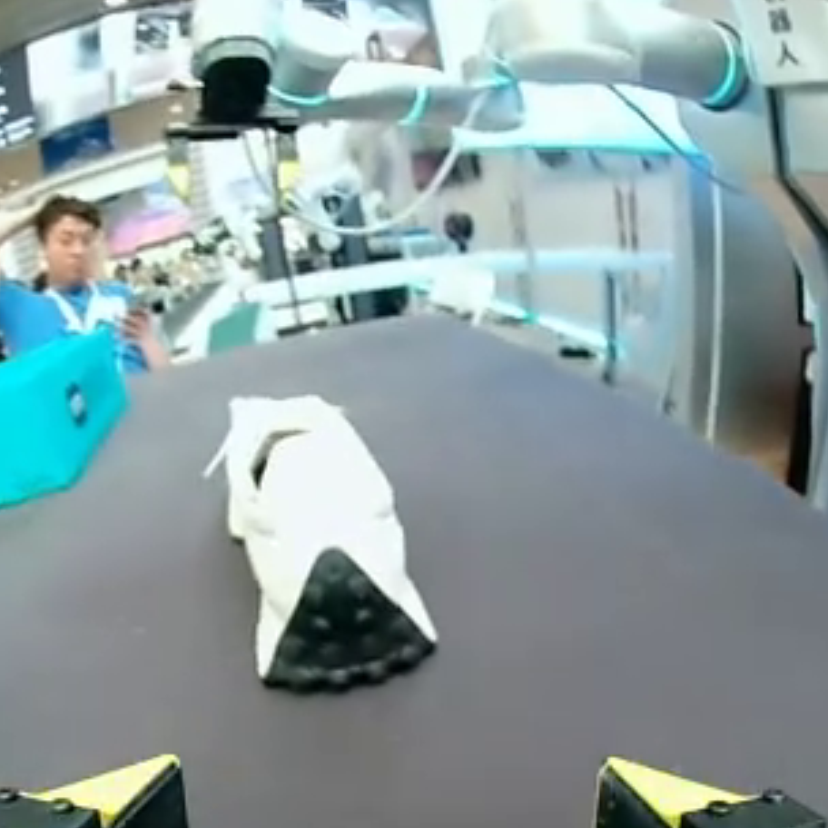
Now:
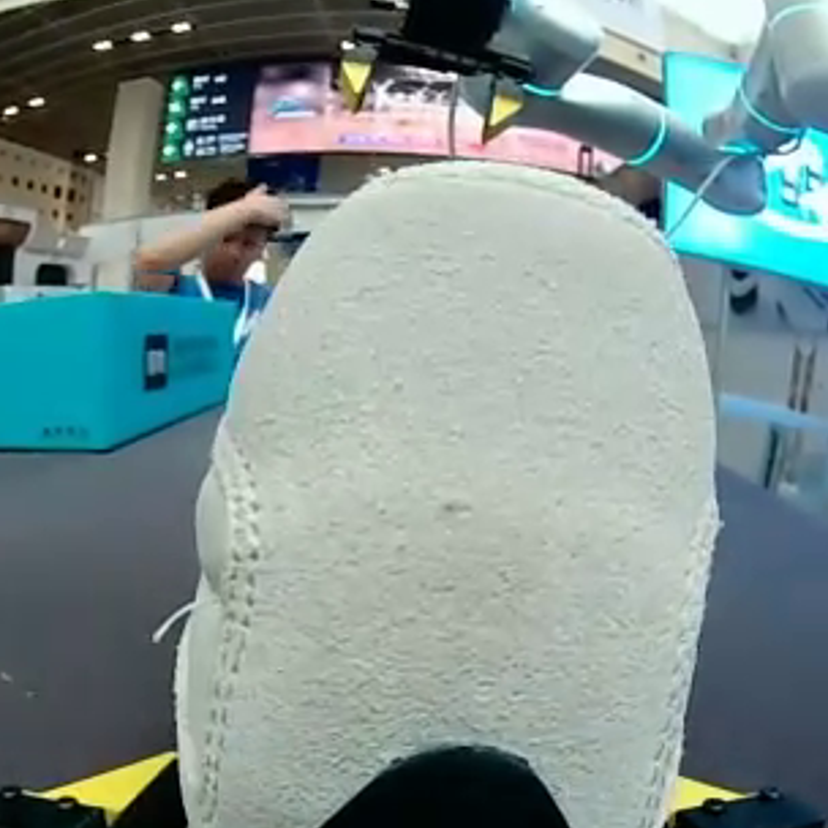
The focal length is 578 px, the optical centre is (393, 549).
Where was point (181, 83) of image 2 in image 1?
out of view
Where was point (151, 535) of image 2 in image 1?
[147, 535]
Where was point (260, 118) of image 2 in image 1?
[40, 97]
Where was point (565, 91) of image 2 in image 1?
[332, 91]
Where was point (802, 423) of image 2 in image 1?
[634, 262]
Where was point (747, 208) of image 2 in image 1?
[510, 125]
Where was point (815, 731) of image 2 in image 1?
[538, 535]
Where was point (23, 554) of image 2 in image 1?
[78, 574]
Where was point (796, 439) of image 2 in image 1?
[633, 277]
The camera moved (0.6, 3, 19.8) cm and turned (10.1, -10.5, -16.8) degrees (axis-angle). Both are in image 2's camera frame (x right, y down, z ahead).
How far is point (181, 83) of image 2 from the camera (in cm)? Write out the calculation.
In image 1: out of view, so can't triangulate
Estimated depth ≈ 452.6 cm
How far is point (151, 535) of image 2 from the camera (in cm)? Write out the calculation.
In image 1: (147, 535)
Lens distortion: too large to triangulate
Estimated depth ≈ 28.1 cm
